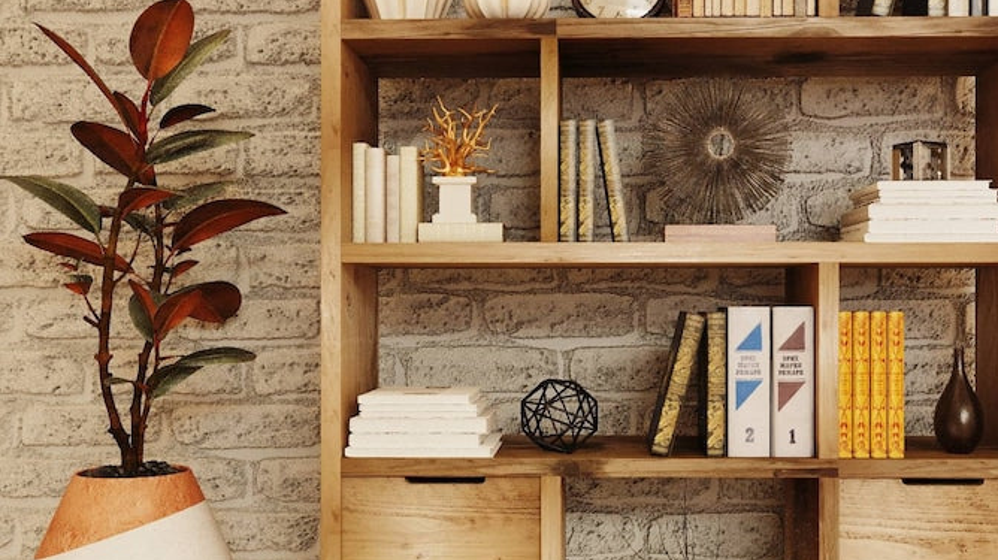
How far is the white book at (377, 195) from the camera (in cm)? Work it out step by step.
Edges: (375, 147), (375, 243)
Actual size ≈ 16.8 cm
Apparent size = 243 - 147 = 96 px
Focal length ≈ 1130 px
Distance from the camera = focal length · actual size / apparent size = 1130 · 16.8 / 96 = 197.8 cm
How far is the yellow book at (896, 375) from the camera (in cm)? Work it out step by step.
Edges: (895, 311), (895, 459)
Actual size ≈ 25.7 cm
Apparent size = 459 - 311 = 148 px
Distance from the camera = focal length · actual size / apparent size = 1130 · 25.7 / 148 = 196.2 cm
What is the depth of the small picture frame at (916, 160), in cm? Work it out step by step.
Edges: (891, 160), (948, 160)
Actual size ≈ 10.5 cm
Apparent size = 948 - 891 = 57 px
Distance from the camera = focal length · actual size / apparent size = 1130 · 10.5 / 57 = 208.2 cm
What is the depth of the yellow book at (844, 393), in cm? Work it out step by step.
Edges: (845, 311), (845, 458)
Actual size ≈ 25.5 cm
Apparent size = 458 - 311 = 147 px
Distance from the camera = focal length · actual size / apparent size = 1130 · 25.5 / 147 = 196.0 cm
